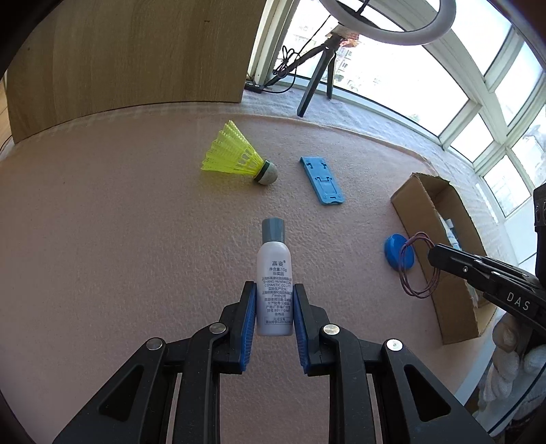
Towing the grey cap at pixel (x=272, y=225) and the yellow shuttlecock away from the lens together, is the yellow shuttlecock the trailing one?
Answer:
No
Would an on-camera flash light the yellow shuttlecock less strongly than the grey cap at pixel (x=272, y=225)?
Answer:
Yes
